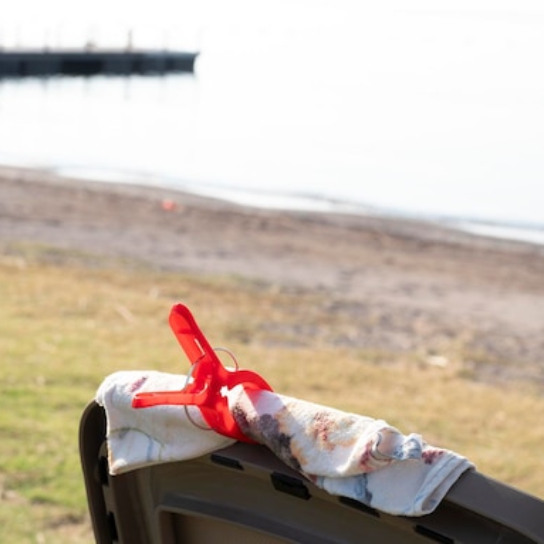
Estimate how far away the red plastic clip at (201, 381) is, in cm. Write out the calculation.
Opposite edges: (137, 393), (252, 442)
True size ≈ 10.2 cm
Apparent size = √((252 - 137)² + (442 - 393)²) = 125 px
Focal length ≈ 2750 px
Distance from the camera = focal length · true size / apparent size = 2750 · 10.2 / 125 = 224.4 cm
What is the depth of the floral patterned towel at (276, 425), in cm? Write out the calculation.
Opposite edges: (105, 411), (474, 465)
True size ≈ 29.5 cm
Apparent size = √((474 - 105)² + (465 - 411)²) = 373 px
Distance from the camera = focal length · true size / apparent size = 2750 · 29.5 / 373 = 217.5 cm
